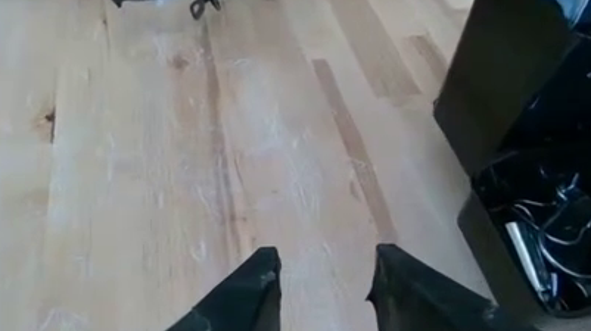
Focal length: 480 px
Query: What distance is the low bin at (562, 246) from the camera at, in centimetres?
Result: 27.7 centimetres
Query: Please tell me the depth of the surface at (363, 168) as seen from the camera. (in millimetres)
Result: 367 millimetres
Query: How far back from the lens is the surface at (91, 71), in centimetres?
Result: 40.6 centimetres
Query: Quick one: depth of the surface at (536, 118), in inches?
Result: 11.6 inches
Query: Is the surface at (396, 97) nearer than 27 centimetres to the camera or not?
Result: no
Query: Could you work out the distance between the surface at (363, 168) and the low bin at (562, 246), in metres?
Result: 0.143 metres
